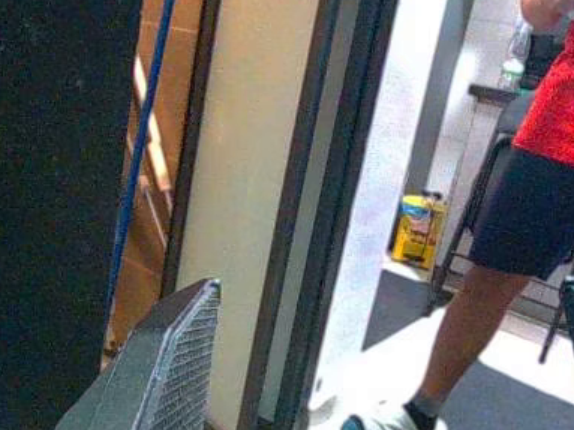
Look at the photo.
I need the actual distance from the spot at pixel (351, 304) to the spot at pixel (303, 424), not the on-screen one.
The estimated distance from the spot at pixel (303, 424) to the spot at pixel (351, 304) is 0.262 m.

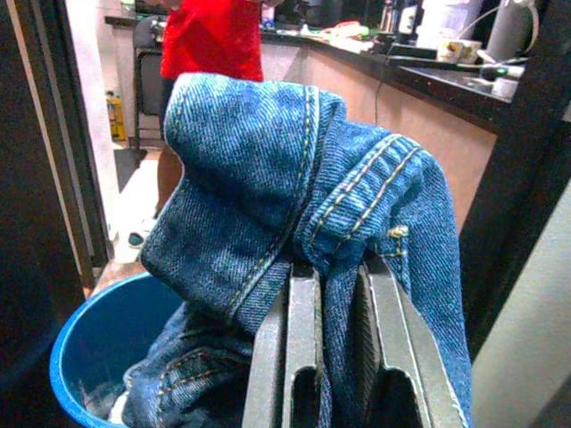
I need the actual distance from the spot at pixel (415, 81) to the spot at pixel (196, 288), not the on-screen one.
The estimated distance from the spot at pixel (196, 288) to the spot at pixel (415, 81) is 1.055 m.

